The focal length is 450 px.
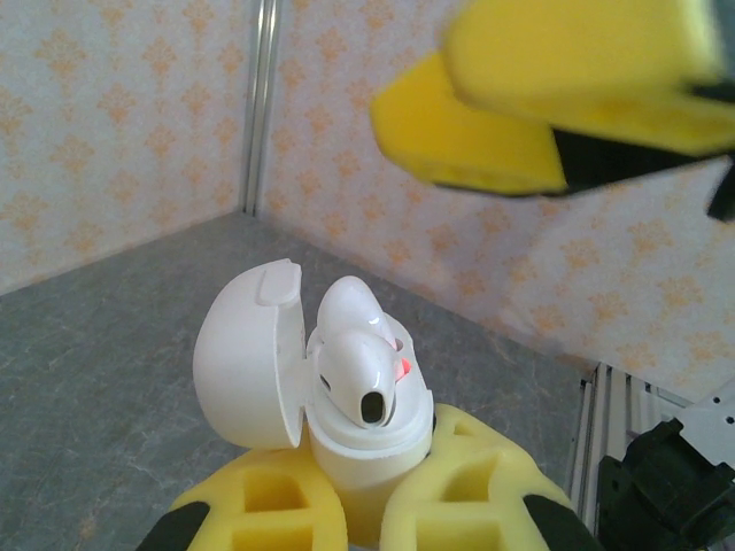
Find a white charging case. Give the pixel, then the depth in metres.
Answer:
(371, 451), 0.066 metres

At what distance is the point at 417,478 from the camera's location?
64 mm

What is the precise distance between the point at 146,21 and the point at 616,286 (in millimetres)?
779

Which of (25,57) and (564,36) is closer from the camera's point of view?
(564,36)

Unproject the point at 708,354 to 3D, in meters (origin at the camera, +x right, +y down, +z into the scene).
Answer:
(0.508, 0.114, 0.657)

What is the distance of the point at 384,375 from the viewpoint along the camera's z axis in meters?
0.067

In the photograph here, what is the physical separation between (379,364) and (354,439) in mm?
11

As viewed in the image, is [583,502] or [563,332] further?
[563,332]

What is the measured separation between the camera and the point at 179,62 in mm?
688

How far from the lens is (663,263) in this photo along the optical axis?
64.2 centimetres

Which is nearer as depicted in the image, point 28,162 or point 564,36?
point 564,36

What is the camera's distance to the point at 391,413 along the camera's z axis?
6.6 cm

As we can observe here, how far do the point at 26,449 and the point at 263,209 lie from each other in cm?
63.3

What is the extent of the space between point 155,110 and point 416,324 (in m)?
0.520

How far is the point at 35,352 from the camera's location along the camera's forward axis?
50.9 cm

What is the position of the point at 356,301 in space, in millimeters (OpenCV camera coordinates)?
(-1, 5, 84)

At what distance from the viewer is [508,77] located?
0.074m

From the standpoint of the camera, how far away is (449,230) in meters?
0.780
